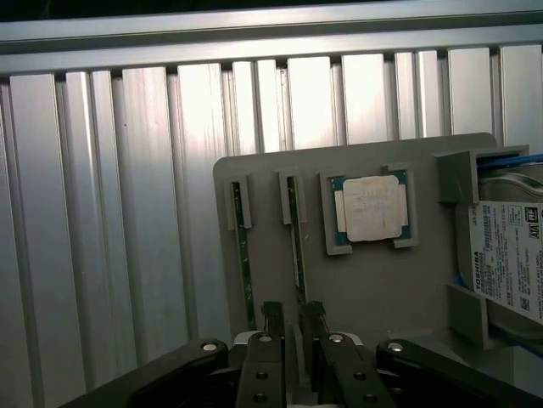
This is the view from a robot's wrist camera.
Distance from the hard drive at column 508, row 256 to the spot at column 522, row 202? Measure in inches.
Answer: 1.3
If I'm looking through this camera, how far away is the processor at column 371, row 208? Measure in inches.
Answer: 8.9
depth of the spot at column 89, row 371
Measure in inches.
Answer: 9.7
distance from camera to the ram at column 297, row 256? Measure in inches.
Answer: 8.8
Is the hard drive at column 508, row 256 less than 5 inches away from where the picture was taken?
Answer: nope
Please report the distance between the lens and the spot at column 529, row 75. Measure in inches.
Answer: 9.8
